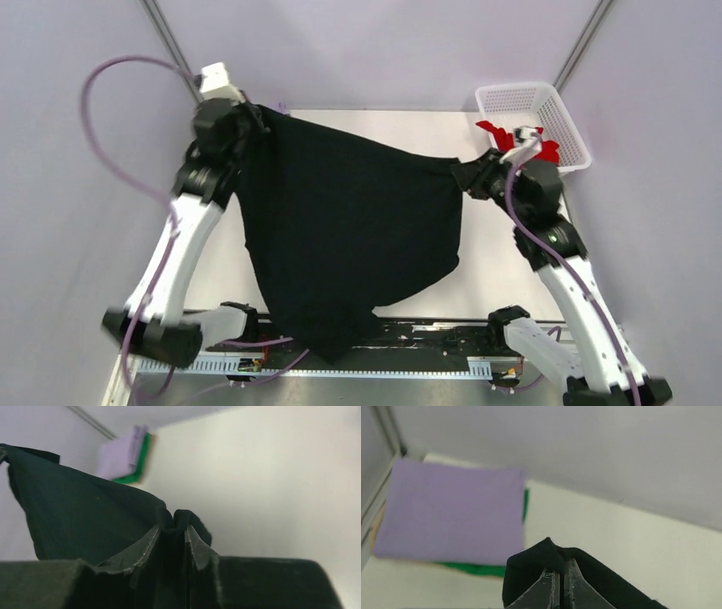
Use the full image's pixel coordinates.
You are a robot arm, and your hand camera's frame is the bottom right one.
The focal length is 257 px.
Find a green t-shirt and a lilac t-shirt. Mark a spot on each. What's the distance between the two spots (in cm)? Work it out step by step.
Green t-shirt: at (481, 568), depth ≈ 46.4 cm
Lilac t-shirt: at (451, 515), depth ≈ 46.2 cm
Offset in the image plane ≈ 11.0 cm
Depth offset = 46.4 - 46.2 = 0.2 cm
Distance = √(offset in the image plane² + depth offset²) = √(11.0² + 0.2²) = 11.0 cm
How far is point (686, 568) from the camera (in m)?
0.645
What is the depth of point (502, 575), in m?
0.481
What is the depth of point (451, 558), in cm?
42.5
